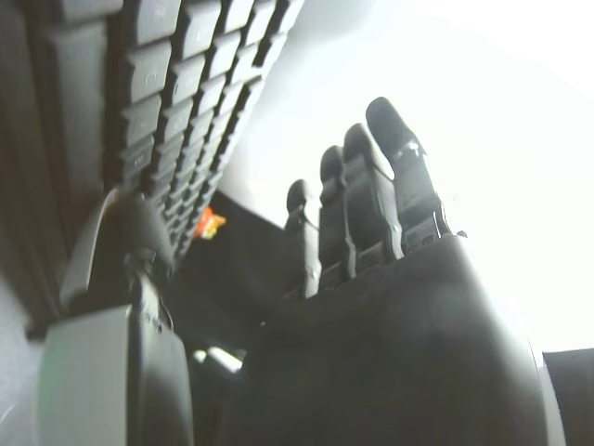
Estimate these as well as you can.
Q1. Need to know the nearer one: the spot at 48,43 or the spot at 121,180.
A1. spot at 48,43

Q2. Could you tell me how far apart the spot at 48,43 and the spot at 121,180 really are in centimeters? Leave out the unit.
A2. 6.5

